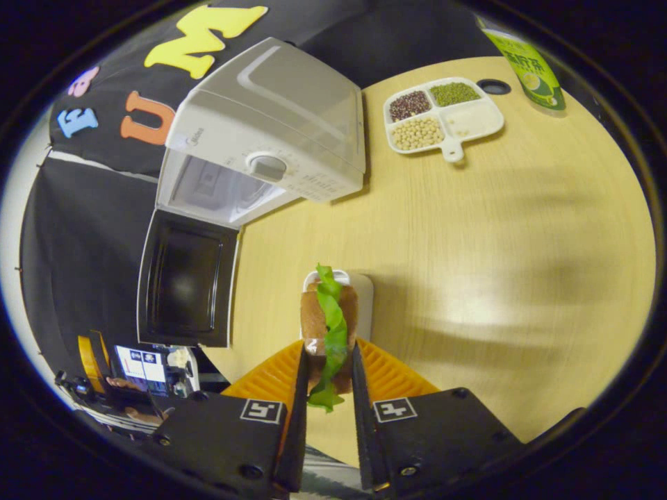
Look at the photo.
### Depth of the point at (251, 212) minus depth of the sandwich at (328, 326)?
~33.5 cm

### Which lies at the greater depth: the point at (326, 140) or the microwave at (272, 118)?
The point at (326, 140)

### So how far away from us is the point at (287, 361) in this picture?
~10.7 cm

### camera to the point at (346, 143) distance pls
~25.9 cm

